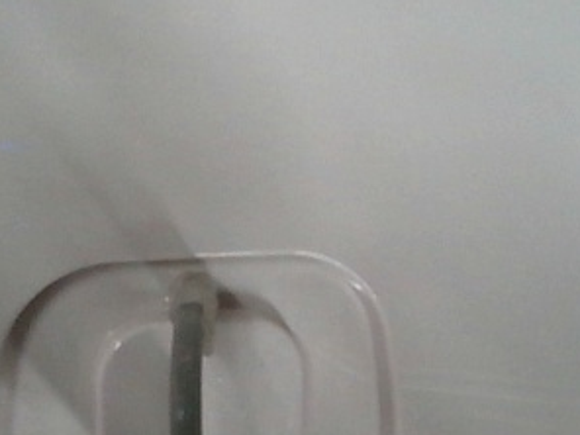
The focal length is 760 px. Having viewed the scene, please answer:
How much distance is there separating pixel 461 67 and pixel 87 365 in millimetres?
128

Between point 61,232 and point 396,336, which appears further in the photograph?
point 396,336

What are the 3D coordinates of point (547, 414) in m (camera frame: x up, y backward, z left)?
(-0.059, -0.228, -0.077)

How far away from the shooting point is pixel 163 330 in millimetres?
202

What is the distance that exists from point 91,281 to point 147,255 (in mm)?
17

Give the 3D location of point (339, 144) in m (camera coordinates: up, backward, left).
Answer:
(0.019, -0.209, -0.013)

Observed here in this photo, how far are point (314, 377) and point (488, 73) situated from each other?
0.096m

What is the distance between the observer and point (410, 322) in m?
0.222

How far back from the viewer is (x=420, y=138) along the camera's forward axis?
212mm

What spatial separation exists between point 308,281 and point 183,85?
65mm

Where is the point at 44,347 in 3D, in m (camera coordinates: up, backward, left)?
(-0.035, -0.200, 0.067)

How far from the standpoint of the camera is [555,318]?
222 millimetres

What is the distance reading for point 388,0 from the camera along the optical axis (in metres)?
0.200

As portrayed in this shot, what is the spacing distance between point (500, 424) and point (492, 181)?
7.3 cm

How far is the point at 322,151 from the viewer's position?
20.8 cm

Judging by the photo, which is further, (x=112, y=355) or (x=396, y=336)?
(x=396, y=336)

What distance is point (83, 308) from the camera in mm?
201

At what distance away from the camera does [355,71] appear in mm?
204

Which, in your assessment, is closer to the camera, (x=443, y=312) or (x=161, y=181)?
(x=161, y=181)

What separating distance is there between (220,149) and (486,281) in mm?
86

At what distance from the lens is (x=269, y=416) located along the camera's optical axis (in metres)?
0.211
